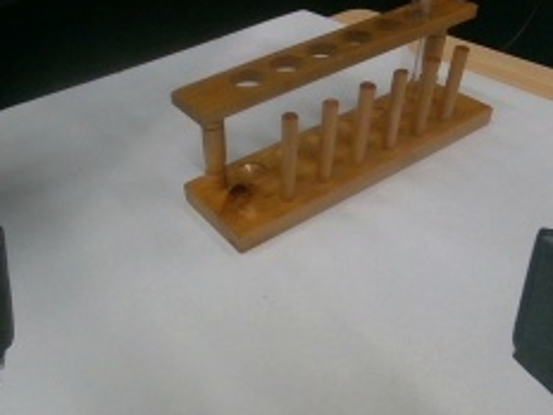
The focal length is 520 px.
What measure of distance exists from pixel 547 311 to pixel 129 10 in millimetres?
1079

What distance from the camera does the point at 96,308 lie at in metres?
0.282

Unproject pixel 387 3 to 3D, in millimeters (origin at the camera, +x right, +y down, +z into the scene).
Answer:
(325, -612, 1623)

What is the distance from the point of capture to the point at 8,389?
0.241 meters

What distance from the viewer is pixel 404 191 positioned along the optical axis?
0.365 m

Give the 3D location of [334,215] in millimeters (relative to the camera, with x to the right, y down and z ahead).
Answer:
(37, 6, 346)

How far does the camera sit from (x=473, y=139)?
0.414 metres

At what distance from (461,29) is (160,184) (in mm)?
1440

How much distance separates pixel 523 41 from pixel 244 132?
136.3cm

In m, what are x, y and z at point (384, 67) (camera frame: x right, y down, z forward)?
(0.101, -0.133, 0.517)

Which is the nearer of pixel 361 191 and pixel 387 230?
pixel 387 230

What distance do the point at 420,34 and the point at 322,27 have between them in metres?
0.246

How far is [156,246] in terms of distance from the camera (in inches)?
12.68

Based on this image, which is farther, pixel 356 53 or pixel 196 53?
pixel 196 53

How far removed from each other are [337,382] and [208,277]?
0.096 m

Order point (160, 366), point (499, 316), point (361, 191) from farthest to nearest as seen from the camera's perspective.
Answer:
point (361, 191) > point (499, 316) > point (160, 366)

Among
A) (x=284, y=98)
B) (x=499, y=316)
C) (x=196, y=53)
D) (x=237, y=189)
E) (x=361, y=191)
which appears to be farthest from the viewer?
(x=196, y=53)

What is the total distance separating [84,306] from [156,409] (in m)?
0.080

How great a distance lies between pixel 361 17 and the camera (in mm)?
659

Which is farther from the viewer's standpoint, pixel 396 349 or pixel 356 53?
pixel 356 53

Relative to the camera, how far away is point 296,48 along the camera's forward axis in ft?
1.138

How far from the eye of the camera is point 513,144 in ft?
1.344

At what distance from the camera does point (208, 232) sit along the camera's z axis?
1.092ft
